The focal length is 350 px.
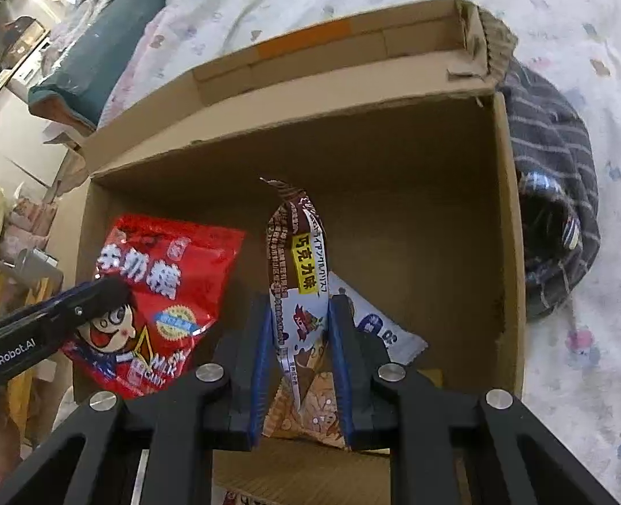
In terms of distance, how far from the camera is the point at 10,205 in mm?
1613

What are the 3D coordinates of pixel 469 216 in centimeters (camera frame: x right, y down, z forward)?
(10.3, -2.2, 21.2)

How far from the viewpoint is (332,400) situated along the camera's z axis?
0.213 m

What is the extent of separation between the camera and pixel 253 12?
0.493 meters

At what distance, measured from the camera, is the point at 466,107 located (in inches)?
5.14

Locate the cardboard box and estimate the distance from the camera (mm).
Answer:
(430,180), 218 mm

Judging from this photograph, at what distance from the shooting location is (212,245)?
20.5cm

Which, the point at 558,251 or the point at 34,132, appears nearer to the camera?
the point at 558,251

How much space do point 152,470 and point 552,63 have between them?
0.379 m

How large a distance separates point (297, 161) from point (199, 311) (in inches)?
4.11

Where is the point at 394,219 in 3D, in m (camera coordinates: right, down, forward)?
(0.057, -0.022, 0.235)

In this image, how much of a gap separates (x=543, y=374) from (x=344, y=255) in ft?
0.526

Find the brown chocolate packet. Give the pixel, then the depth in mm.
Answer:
(295, 260), 122 mm

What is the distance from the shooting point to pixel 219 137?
0.580 ft

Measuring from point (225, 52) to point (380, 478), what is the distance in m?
0.543

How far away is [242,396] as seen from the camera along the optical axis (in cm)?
7.8

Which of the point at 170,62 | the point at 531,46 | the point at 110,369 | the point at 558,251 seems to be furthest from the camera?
the point at 170,62

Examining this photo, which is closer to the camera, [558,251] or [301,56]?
[558,251]

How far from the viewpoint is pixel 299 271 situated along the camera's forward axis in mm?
122
